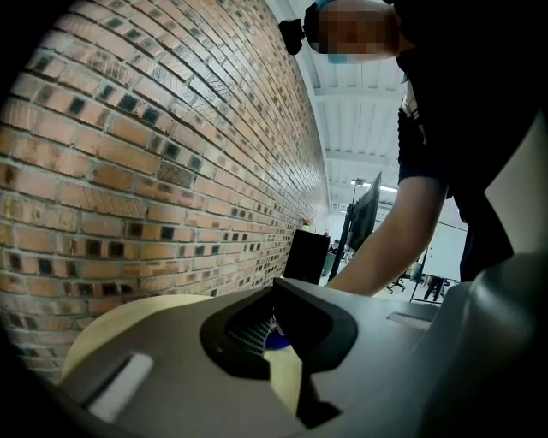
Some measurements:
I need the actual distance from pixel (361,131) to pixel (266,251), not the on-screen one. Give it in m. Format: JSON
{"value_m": 2.47}

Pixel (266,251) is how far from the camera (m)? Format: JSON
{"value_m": 1.00}

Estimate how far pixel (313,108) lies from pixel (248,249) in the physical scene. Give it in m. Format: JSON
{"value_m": 1.69}

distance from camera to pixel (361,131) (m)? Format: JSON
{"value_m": 1.74}

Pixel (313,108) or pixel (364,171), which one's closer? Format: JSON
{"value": "pixel (313,108)"}

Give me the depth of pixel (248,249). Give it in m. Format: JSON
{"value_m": 0.77}

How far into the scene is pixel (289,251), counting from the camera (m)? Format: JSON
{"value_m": 1.59}

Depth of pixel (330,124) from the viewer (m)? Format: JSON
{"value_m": 1.82}

